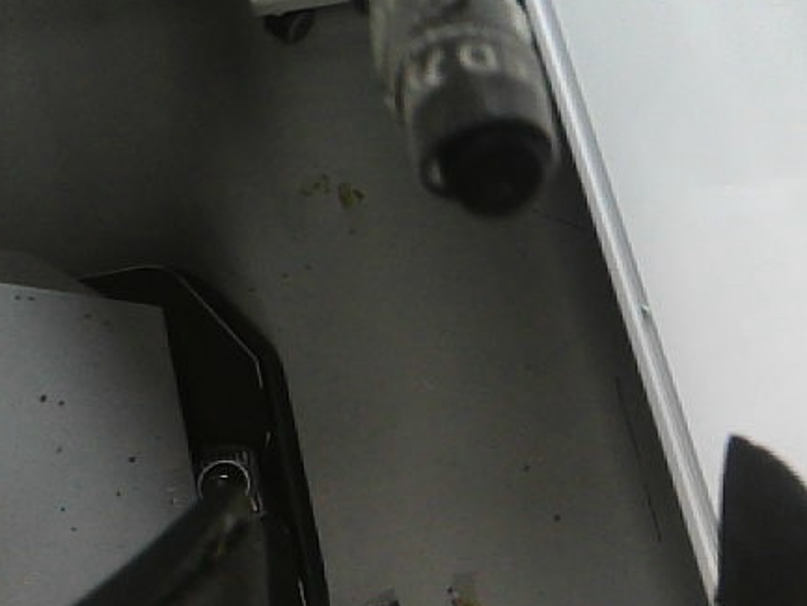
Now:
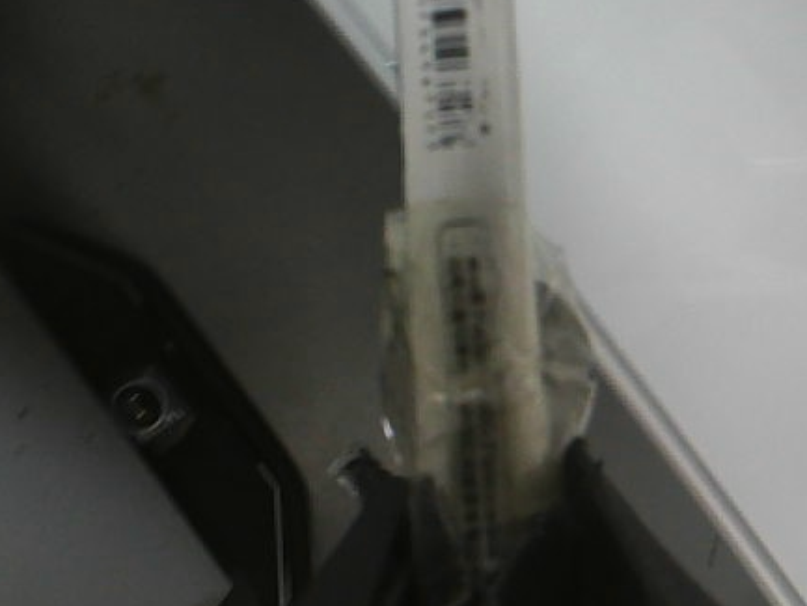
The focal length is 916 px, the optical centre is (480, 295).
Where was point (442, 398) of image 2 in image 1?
moved
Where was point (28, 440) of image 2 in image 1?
[129, 481]
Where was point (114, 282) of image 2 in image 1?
[249, 359]
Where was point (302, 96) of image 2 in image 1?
[474, 259]
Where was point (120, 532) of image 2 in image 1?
hidden
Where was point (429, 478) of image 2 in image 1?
moved
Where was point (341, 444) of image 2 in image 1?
[375, 593]
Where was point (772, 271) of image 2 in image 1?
out of view
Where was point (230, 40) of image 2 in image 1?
[433, 188]
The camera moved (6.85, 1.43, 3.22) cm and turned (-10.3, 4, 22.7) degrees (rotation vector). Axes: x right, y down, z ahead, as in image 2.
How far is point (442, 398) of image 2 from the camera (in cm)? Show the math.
Same point in image 1: it moved, so can't triangulate
Depth by eye ≈ 10.8 cm
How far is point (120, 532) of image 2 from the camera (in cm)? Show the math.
Same point in image 1: hidden, so can't triangulate
Depth by eye ≈ 73.1 cm
